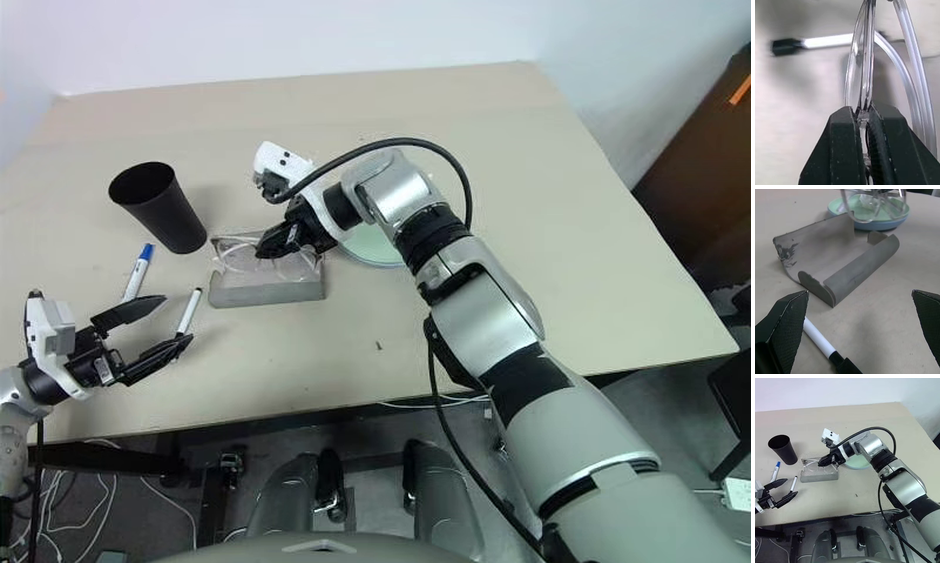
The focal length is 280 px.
**Question:** How far from the camera would you say the spot at pixel [839, 10] is?
**Answer:** roughly 278 millimeters

**Question:** I'm wondering how far the spot at pixel [830, 29] is from the spot at pixel [807, 31].
**Answer:** roughly 24 millimeters

**Question:** Given the spot at pixel [807, 31] and the spot at pixel [789, 119], return the one farther from the camera.
**Answer:** the spot at pixel [807, 31]

**Question:** So how far away from us is the spot at pixel [764, 46] in this picture?
**Answer:** roughly 277 millimeters

**Question:** Tell me how far it is between the spot at pixel [789, 119] and the spot at pixel [769, 36].
**Answer:** roughly 101 millimeters

**Question:** How much distance separates the camera from the spot at pixel [769, 93]?
**Answer:** roughly 247 millimeters

**Question:** what depth is the spot at pixel [830, 29] at
**Answer:** roughly 268 millimeters

